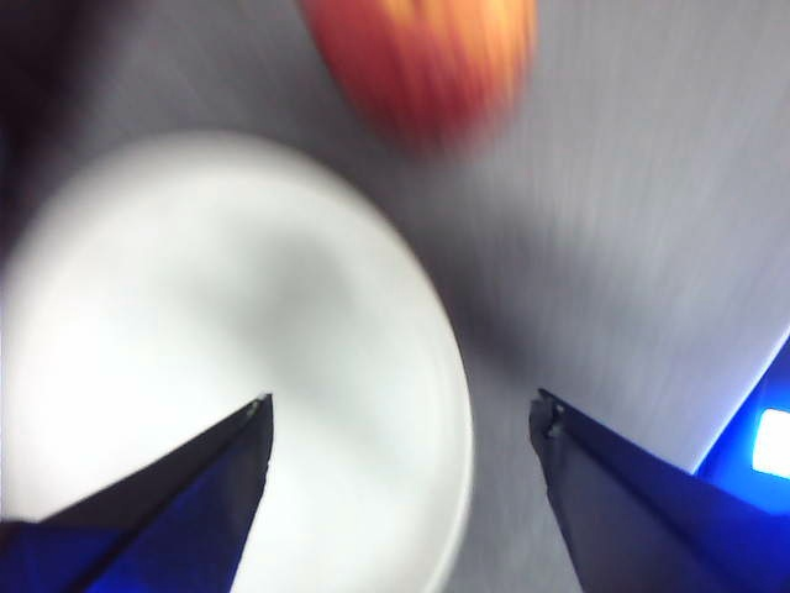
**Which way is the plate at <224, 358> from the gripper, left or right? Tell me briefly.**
Left.

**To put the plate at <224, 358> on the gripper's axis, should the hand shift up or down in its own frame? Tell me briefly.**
Move down.

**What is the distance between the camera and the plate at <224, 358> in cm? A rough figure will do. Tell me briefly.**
Somewhere near 23cm.

